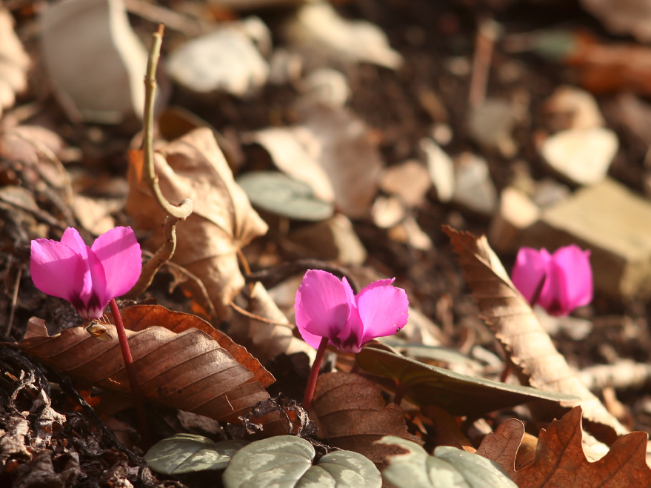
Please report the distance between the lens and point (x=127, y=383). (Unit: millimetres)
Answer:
189mm
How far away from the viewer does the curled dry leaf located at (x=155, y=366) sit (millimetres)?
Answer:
187mm
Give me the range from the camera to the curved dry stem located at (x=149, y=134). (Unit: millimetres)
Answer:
180mm
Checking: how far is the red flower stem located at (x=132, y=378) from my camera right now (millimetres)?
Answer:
183mm
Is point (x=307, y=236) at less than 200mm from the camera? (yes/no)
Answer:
no
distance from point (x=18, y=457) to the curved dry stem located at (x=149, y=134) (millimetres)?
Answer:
59mm
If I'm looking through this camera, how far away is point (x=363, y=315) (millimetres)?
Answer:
180mm
